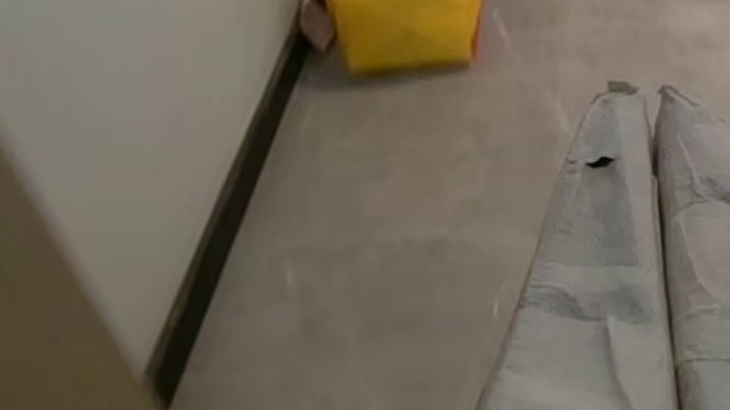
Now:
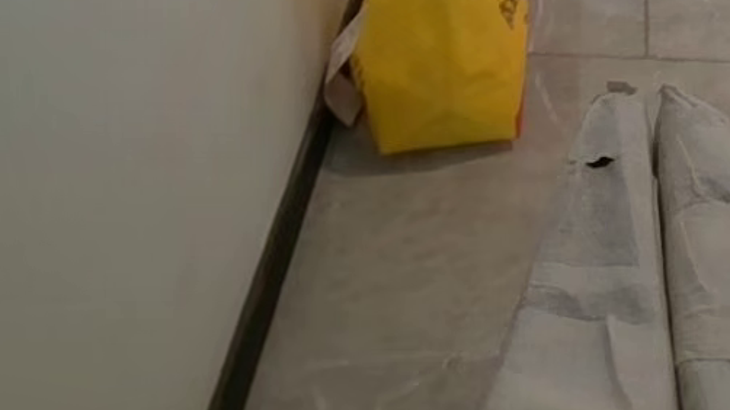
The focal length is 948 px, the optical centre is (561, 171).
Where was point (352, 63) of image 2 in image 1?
out of view
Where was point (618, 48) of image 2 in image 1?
out of view
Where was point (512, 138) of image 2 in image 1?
[468, 60]
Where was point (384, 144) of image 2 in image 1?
[353, 62]
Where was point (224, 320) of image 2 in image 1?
[204, 195]
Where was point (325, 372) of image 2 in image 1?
[293, 248]
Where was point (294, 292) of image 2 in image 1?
[269, 185]
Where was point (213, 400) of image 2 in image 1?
[193, 261]
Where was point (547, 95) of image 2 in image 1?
[503, 26]
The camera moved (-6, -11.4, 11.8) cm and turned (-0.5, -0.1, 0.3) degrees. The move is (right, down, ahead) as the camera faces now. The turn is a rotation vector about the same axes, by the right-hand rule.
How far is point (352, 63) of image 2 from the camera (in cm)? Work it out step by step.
In image 1: out of view, so can't triangulate
Depth by eye: about 105.6 cm
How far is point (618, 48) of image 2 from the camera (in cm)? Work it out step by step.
In image 1: out of view, so can't triangulate
Depth by eye: about 121.6 cm
